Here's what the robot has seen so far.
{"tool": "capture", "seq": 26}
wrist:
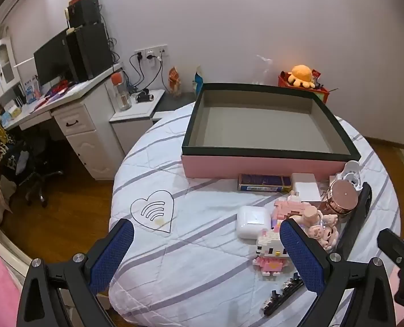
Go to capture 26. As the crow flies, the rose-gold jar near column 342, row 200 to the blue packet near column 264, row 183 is 0.114m.
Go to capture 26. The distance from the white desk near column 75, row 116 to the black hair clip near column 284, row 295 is 1.128m.
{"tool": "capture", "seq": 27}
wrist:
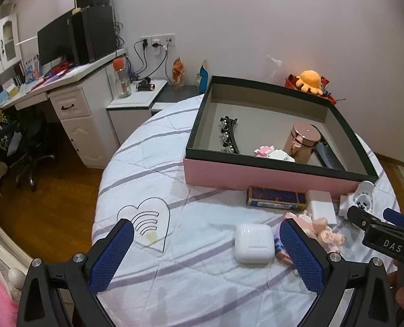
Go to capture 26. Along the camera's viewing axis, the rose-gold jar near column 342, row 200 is 0.160m out.
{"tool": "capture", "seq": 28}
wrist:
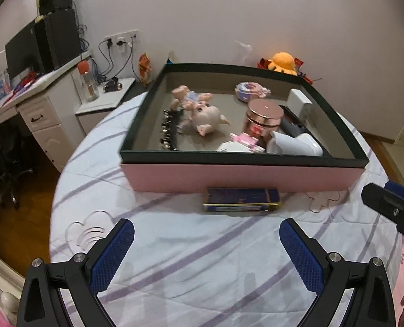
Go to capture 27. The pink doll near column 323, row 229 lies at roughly 0.133m from the camera.
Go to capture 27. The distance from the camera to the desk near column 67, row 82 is 0.633m.
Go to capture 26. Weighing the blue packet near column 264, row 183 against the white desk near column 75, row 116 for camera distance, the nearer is the blue packet.
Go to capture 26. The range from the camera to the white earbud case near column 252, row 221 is 0.190m.
